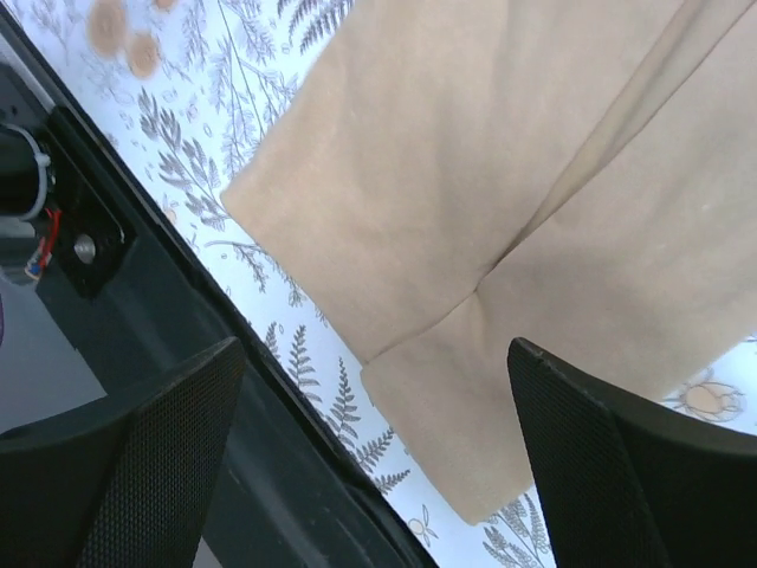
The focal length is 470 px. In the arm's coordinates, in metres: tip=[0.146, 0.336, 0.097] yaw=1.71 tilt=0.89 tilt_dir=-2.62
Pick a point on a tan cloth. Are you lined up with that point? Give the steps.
Tan cloth: at (427, 154)
Where the gripper would land if lowered vertically: (450, 318)
Gap right in the image ≈ -0.011 m
Gap up in the image ≈ 0.079 m
Image right, in the arm's axes = (cos(yaw), sin(yaw)) = (cos(1.71), sin(1.71)) = (-0.139, 0.990)
Image up, in the arm's axes = (-sin(yaw), cos(yaw)) = (-0.990, -0.139)
Move = gap right · image right + gap up · image up = -0.011 · (-0.139, 0.990) + 0.079 · (-0.990, -0.139) = (-0.077, -0.022) m
Goal = tip + move = (0.146, 0.336) + (-0.077, -0.022) = (0.069, 0.314) m
Length of the move = √((-0.077)² + (-0.022)²) = 0.080 m
Lined up (within 0.02 m)? 0.080 ≥ 0.02, so no
